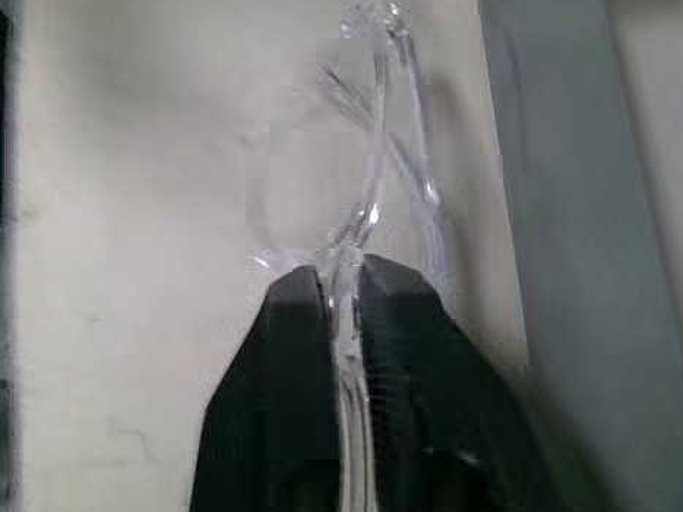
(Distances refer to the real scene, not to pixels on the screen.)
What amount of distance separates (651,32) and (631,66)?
10 millimetres

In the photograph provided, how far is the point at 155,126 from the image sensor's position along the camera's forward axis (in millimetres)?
140

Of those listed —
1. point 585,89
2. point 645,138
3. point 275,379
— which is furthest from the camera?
point 645,138

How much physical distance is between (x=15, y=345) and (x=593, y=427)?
11.6 centimetres

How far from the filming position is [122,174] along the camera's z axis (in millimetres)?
137

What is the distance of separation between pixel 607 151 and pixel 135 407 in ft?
0.341

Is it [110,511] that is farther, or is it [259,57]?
[259,57]

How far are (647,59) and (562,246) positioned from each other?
0.215 feet

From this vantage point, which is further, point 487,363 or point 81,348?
point 81,348

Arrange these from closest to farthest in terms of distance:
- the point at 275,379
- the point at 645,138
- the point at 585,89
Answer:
the point at 275,379
the point at 585,89
the point at 645,138

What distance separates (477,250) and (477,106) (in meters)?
0.035

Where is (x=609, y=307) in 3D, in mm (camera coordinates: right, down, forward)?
(41, 8, 93)

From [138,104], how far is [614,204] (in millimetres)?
110

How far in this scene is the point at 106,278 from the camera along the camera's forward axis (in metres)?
0.129

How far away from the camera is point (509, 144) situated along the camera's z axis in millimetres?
113

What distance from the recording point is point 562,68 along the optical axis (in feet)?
0.360

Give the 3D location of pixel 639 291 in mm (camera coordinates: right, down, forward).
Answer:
(46, 5, 93)

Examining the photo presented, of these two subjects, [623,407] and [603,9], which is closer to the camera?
[623,407]

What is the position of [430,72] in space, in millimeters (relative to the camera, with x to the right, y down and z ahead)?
(21, -43, 138)

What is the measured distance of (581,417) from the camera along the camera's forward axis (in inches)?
3.56

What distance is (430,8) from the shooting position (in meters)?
0.144

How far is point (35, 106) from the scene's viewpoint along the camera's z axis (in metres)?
0.144

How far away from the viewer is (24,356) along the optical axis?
0.123 m
